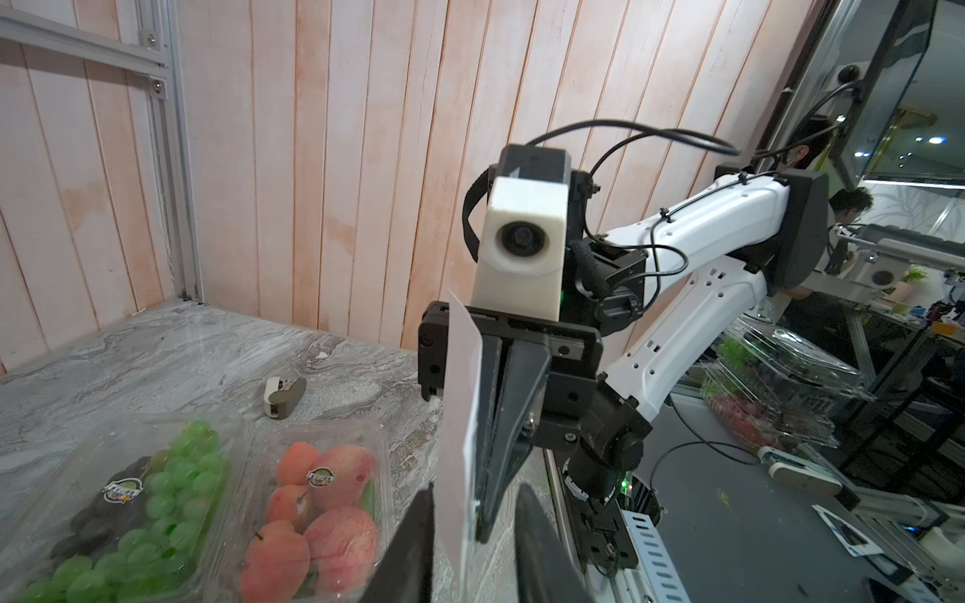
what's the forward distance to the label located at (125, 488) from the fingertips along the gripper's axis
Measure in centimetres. Close to 12.3 centimetres.
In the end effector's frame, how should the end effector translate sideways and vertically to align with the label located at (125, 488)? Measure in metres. It's 0.286 metres to the left and 0.161 metres down.
